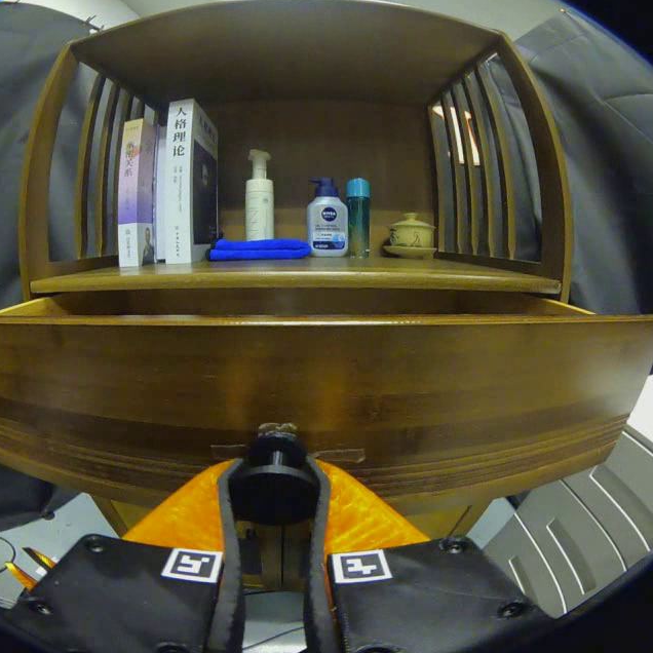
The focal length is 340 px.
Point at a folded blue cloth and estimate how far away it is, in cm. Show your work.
Pixel: (259, 245)
Edges: (210, 250), (311, 250)
Apparent span = 311 − 210 = 101 px
Actual span ≈ 13.2 cm
Depth = focal length × actual span ÷ apparent span = 340 × 13.2 ÷ 101 = 44.4 cm
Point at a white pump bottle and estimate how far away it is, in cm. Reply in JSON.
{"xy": [259, 199], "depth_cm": 46.0}
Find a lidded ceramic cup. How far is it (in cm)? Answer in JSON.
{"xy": [411, 234], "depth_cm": 47.0}
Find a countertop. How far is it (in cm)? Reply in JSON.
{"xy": [470, 273], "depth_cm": 27.1}
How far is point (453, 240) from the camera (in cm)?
48.8
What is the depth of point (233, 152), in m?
0.53
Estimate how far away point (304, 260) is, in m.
0.40
